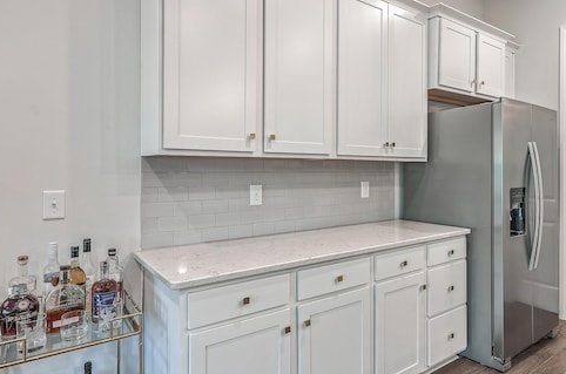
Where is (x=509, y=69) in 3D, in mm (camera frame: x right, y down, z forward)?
(2105, -1094, 3422)

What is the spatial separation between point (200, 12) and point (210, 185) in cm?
88

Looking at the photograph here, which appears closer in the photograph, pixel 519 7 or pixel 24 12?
pixel 24 12

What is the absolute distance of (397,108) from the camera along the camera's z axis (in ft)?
8.43

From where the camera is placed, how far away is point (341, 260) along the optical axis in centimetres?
190

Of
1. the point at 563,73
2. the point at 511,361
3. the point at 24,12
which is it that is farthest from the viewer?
the point at 563,73

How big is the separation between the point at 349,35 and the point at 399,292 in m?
1.54

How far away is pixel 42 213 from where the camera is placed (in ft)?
5.62

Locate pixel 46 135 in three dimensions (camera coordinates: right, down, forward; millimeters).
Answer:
(-1022, -227, 1711)

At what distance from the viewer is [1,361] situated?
1.40m

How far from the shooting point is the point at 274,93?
1998mm

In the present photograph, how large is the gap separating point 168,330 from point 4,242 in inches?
30.4

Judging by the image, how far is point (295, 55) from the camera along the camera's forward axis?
2.06 meters

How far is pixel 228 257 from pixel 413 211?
174 cm

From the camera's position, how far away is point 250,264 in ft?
5.44

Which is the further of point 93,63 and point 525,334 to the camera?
point 525,334

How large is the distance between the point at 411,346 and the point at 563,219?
80.4 inches

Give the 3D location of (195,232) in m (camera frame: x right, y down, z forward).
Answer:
(-0.47, 0.24, 2.10)

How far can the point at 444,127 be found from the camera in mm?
2712

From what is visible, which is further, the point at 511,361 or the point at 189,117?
the point at 511,361

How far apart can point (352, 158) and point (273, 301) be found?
1.08 meters

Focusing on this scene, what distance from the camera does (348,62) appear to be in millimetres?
2287

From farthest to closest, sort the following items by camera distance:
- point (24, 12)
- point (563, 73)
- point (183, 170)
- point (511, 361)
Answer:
1. point (563, 73)
2. point (511, 361)
3. point (183, 170)
4. point (24, 12)
